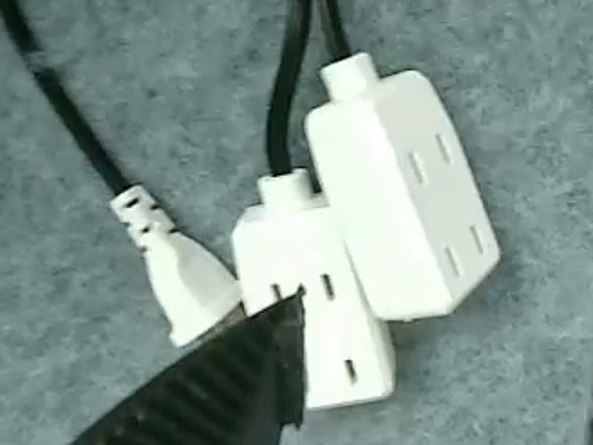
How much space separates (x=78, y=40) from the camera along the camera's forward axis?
0.637 feet

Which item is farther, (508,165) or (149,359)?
(149,359)

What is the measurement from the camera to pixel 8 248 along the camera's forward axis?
0.218 m

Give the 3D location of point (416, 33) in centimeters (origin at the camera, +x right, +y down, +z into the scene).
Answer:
(2.7, -4.2, 18.0)

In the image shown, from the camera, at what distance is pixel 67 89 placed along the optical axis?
19.9cm

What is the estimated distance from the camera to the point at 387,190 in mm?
165

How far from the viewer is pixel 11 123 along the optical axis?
0.673ft

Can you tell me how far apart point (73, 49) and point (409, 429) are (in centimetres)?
12.9

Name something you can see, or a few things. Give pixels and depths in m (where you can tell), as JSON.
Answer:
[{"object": "larger socket", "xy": [402, 196], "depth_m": 0.163}, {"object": "small plug", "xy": [179, 284], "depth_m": 0.194}, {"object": "smaller socket", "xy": [317, 312]}]

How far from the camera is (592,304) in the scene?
19.7 cm

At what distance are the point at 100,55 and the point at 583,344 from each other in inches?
5.40

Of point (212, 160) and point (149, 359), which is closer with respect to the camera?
point (212, 160)

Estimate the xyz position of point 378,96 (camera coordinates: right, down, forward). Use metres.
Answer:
(0.017, -0.025, 0.162)

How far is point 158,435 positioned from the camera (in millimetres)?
98

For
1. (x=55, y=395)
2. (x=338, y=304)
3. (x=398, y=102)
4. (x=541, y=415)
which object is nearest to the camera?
(x=398, y=102)

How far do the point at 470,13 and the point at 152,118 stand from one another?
0.079 metres

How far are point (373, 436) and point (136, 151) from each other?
9.8cm

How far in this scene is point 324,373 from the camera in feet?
0.634
